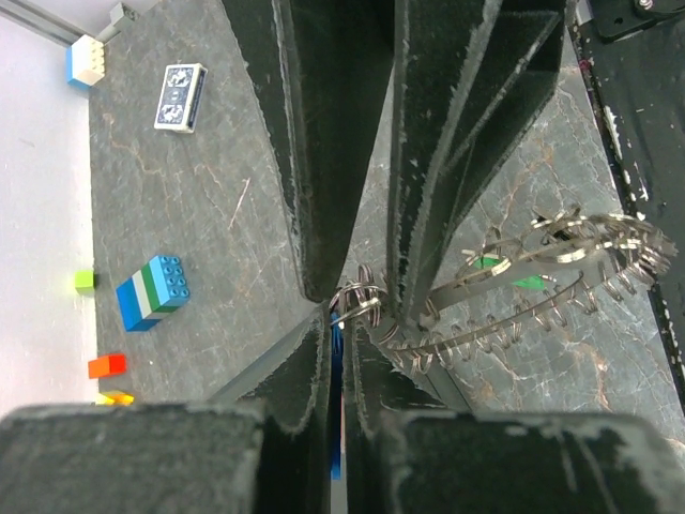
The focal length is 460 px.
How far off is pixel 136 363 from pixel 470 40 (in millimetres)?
669

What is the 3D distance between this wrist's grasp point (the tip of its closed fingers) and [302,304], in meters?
0.359

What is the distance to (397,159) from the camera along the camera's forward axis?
0.092 metres

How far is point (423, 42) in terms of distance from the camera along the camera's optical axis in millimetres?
80

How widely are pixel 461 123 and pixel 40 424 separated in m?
0.088

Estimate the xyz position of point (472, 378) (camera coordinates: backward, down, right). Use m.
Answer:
(-0.402, 0.106, 0.113)

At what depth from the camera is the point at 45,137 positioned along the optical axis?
28.89 inches

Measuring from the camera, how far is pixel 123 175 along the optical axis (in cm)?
70.7

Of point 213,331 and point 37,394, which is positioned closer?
point 213,331

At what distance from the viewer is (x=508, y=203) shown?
0.402 meters

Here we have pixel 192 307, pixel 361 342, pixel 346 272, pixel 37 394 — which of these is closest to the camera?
pixel 361 342

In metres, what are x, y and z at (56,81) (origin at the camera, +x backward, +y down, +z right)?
(-0.772, -0.293, -0.480)

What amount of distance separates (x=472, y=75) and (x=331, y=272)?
6.0cm

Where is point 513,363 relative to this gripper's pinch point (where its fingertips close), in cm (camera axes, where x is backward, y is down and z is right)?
(-23.7, 7.0, 14.4)

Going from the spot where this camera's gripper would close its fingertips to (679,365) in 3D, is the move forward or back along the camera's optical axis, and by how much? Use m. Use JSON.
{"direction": "forward", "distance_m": 0.179}

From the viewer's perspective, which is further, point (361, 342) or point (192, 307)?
point (192, 307)

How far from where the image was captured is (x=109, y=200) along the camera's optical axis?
0.718 m

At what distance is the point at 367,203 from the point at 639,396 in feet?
0.937

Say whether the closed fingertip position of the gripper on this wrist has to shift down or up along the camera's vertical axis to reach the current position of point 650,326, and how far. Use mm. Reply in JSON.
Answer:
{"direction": "down", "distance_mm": 32}

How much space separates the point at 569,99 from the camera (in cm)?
38.6

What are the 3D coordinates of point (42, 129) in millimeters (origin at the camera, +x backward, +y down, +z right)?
(-733, -203, -477)

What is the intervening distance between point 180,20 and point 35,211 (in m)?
0.358

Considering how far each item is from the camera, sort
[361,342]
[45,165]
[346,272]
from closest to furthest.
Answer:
[361,342] → [346,272] → [45,165]

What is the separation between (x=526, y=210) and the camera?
39.4 centimetres

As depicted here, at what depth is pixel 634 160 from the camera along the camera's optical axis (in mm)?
356

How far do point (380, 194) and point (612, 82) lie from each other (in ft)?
0.721

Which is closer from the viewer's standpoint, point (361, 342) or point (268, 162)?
point (361, 342)
